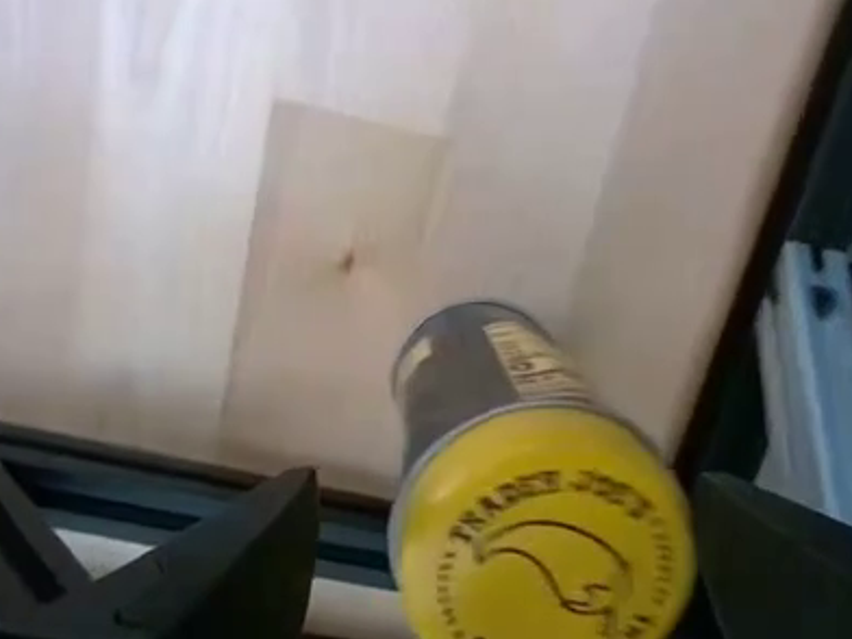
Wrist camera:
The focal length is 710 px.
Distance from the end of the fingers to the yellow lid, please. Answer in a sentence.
The yellow lid is located 1.1 centimeters from the end effector's fingertips.
